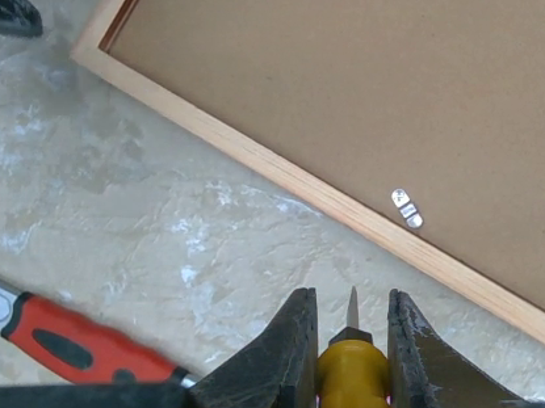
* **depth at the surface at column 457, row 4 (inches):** 11.7
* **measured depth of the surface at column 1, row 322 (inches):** 14.0
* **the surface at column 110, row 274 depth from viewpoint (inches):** 13.8
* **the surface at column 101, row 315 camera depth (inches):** 13.8
